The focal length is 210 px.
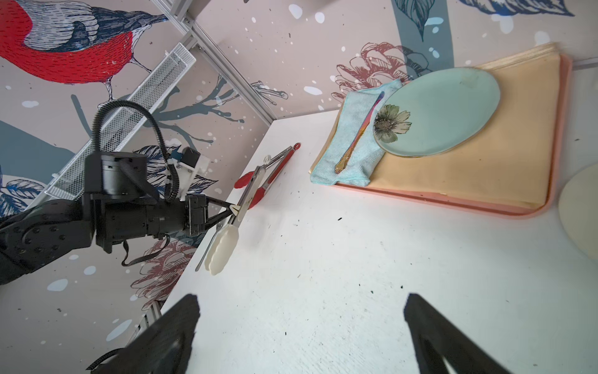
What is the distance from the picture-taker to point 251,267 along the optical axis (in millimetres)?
492

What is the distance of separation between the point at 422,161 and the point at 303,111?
0.494 metres

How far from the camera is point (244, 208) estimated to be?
451mm

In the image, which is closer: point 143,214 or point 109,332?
point 143,214

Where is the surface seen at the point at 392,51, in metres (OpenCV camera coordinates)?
(0.204, -0.271, 0.459)

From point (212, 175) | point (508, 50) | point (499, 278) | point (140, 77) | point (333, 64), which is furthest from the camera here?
point (212, 175)

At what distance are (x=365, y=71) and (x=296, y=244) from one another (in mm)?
426

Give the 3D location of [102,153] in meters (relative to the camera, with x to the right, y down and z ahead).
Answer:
(-0.269, -0.040, 0.286)

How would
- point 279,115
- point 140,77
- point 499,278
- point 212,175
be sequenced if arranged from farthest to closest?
point 279,115 > point 212,175 > point 140,77 > point 499,278

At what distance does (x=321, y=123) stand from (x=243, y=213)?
33.8cm

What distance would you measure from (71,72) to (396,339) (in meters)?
0.849

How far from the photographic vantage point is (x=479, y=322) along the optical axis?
233 mm

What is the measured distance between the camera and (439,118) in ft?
1.228

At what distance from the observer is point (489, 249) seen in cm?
25.8

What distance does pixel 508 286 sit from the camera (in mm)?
233

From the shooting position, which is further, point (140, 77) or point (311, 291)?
point (140, 77)

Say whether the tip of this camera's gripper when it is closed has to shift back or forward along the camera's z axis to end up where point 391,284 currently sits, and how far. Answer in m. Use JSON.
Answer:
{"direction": "forward", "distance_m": 0.207}

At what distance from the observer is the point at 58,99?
503mm

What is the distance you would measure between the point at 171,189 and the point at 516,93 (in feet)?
1.873

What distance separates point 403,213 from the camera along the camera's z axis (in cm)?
34.5

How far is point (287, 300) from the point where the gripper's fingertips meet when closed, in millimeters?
333

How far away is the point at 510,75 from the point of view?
1.105ft

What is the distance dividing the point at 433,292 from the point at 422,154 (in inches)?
7.71

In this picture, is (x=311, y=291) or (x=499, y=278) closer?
(x=499, y=278)

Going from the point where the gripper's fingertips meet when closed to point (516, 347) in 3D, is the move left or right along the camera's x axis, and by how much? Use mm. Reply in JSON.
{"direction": "right", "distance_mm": 216}

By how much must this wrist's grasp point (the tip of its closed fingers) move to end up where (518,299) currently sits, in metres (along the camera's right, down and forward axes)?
(0.234, 0.064, 0.129)

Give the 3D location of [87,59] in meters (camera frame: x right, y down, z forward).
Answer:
(-0.535, -0.295, 0.527)
